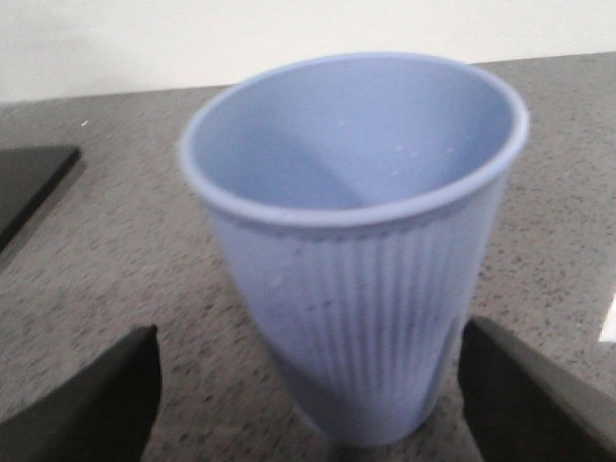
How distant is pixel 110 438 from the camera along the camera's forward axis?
80 mm

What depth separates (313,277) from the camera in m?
0.103

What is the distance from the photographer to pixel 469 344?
101 mm

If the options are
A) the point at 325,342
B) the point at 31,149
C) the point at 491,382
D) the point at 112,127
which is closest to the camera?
the point at 491,382

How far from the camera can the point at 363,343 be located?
0.119 metres

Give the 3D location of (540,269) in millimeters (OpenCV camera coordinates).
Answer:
(102, 17, 216)

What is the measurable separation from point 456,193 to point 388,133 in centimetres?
6.8

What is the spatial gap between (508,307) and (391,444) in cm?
7.7

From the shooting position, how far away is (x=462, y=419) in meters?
0.107

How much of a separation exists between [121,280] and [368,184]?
0.141 metres

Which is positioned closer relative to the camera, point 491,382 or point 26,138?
point 491,382

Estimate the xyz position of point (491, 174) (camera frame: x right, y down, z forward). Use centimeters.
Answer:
(3.6, -1.1, 9.6)

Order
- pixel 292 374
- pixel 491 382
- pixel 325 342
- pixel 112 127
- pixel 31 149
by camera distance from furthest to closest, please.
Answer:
1. pixel 112 127
2. pixel 31 149
3. pixel 292 374
4. pixel 325 342
5. pixel 491 382

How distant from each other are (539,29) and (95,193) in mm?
334

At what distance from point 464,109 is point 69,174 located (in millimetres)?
284

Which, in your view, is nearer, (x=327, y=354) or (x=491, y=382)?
(x=491, y=382)

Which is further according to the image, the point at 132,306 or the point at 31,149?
the point at 31,149

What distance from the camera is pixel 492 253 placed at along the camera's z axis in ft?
0.748

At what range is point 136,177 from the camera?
1.050 ft

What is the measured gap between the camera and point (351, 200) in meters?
0.173

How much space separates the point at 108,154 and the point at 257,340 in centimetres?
21.2

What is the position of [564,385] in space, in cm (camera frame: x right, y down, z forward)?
(4.3, 2.6, 8.3)

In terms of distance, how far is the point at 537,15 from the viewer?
14.03 inches
